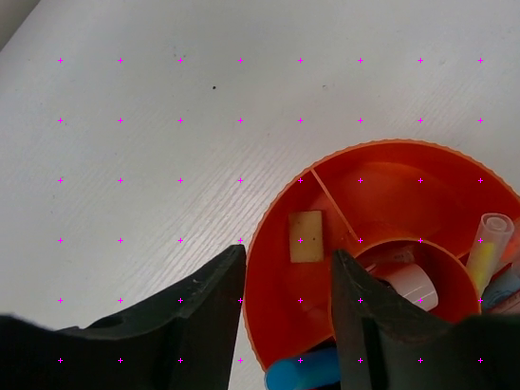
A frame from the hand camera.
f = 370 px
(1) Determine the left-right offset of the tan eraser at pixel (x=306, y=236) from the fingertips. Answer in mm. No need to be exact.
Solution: It comes to 9 mm right.
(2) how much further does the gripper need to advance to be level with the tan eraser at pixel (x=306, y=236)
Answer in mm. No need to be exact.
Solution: 56 mm along the approach axis.
